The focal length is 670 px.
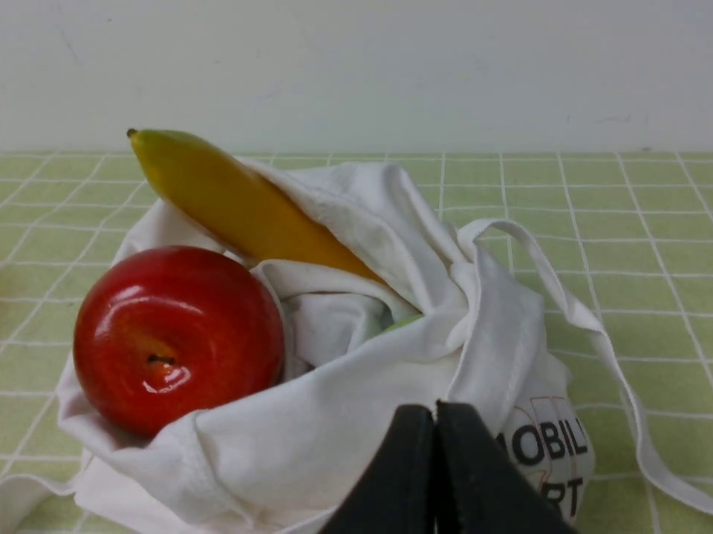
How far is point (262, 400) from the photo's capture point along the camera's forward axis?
0.762ft

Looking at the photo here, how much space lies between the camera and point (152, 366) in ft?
0.872

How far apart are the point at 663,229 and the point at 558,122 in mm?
128

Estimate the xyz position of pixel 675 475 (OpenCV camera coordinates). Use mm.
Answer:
(43, 28, 88)

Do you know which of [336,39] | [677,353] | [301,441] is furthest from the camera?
[336,39]

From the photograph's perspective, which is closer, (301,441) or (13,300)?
(301,441)

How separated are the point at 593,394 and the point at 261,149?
0.346 m

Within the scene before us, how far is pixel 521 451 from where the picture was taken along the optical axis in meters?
0.234

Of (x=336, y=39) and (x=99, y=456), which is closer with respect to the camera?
(x=99, y=456)

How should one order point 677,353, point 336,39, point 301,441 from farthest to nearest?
point 336,39, point 677,353, point 301,441

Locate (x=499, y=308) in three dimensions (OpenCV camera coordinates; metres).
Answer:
(0.057, 0.017, 0.265)

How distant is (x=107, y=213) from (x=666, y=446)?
1.424 ft

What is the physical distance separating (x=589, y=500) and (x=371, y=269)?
134mm

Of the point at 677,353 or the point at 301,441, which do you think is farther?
the point at 677,353

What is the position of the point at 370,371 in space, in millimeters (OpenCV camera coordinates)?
(5, 37, 234)

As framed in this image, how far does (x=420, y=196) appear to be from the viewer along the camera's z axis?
31.4 cm

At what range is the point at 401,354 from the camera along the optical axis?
0.784ft

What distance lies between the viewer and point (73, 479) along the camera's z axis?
11.65 inches

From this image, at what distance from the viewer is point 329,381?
22.7cm

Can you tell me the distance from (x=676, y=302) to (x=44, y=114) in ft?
1.612

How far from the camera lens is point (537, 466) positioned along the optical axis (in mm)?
235

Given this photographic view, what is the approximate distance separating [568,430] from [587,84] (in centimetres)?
33.2

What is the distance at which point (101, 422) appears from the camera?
0.284 meters
